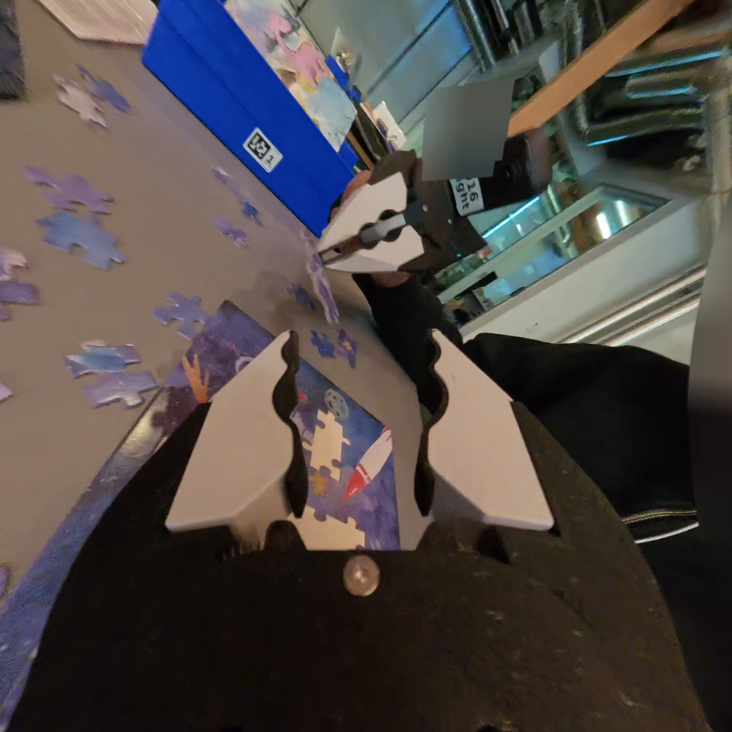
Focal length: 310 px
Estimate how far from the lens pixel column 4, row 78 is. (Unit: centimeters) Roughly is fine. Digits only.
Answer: 17
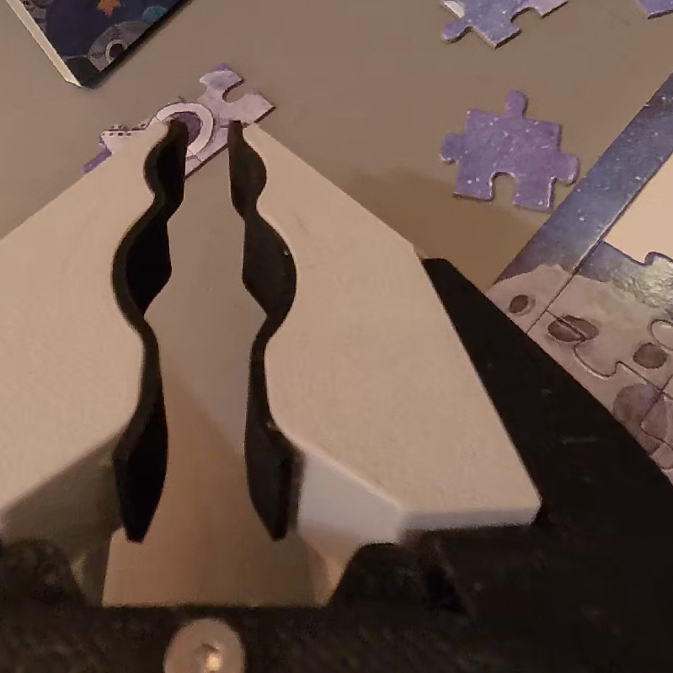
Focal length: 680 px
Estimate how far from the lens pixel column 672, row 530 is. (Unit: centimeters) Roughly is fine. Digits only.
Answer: 7
